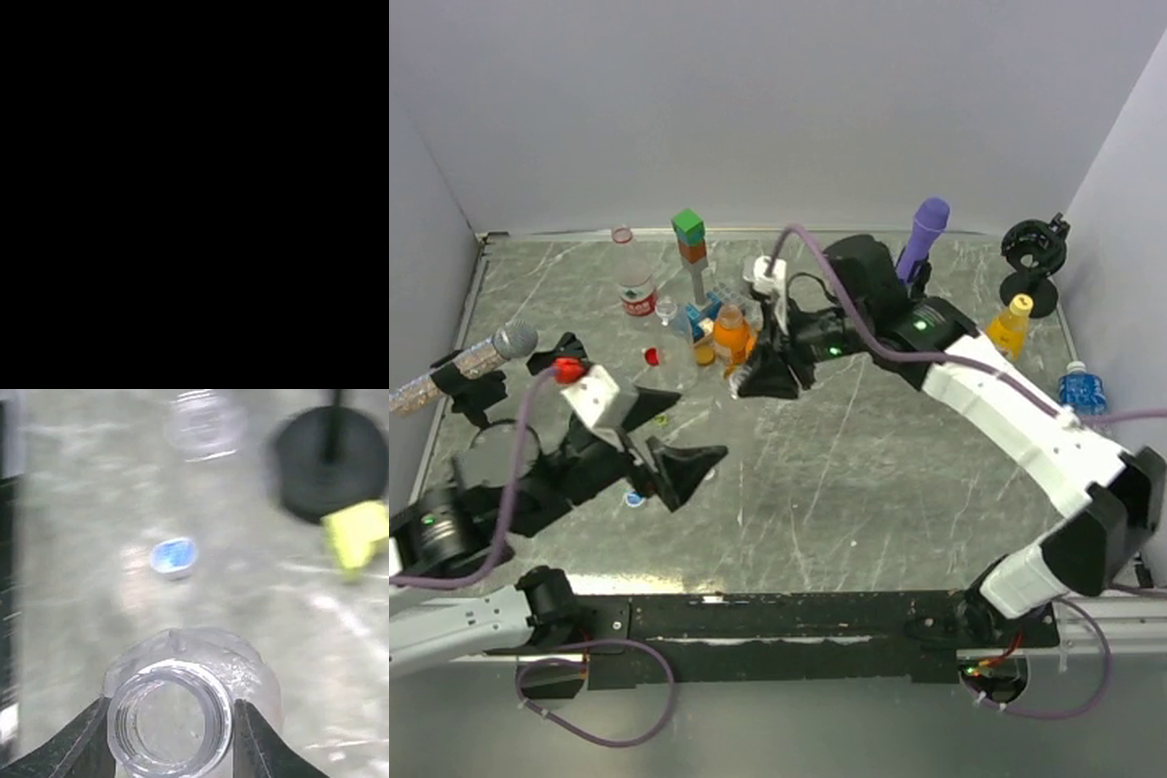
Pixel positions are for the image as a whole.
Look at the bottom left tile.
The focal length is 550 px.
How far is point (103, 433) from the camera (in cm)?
51.7
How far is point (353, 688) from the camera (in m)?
0.419
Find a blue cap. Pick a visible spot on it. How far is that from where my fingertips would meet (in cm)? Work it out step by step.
Where the fingertips would meet: pixel (173, 712), depth: about 14.9 cm
Blue cap: pixel (173, 556), depth: about 46.4 cm
Ahead = object depth - fingertip depth = 46.4 - 14.9 = 31.5 cm
Right of the fingertips: about -1.1 cm
Down from the fingertips: about -9.2 cm
Distance = sqrt(ahead^2 + right^2 + down^2) = sqrt(31.5^2 + (-1.1)^2 + (-9.2)^2) = 32.8 cm
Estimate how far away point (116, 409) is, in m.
0.522
